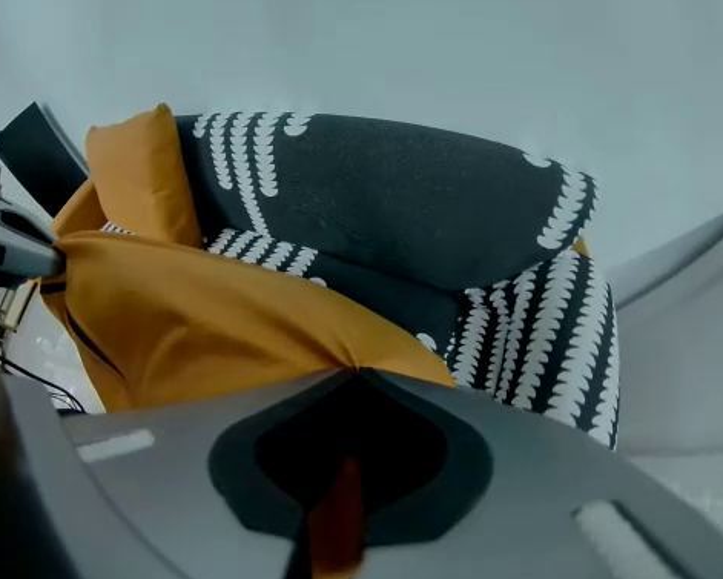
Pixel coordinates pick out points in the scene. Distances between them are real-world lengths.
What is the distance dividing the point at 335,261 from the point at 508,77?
0.475m

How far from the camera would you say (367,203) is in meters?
0.390

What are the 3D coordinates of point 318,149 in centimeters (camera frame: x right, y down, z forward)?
(-7.3, -23.4, 34.5)

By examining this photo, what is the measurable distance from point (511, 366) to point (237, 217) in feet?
2.255

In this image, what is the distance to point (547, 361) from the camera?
275mm

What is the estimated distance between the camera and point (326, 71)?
10.69 inches

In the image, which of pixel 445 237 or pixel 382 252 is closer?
pixel 445 237

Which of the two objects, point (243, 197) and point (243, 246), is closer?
point (243, 197)

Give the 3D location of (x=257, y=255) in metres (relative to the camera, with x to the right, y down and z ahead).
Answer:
(-0.269, -0.083, 0.564)

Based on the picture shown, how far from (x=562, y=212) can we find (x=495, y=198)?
11.3cm

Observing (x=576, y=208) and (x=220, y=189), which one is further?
(x=220, y=189)

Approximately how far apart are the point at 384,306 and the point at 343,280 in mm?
110

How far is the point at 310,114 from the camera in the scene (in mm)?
339

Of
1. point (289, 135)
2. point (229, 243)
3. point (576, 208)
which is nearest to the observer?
point (576, 208)

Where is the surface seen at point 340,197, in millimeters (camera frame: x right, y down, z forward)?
(-39, -166, 398)

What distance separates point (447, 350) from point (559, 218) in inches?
11.94

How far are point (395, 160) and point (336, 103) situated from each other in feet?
0.486

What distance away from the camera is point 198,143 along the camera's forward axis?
400mm

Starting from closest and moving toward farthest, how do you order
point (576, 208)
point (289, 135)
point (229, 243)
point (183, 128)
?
point (576, 208) → point (289, 135) → point (183, 128) → point (229, 243)

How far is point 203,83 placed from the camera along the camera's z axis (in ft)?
1.045

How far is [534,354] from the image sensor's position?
29.9 cm

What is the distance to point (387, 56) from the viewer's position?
231mm

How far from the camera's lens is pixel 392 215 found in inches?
15.47
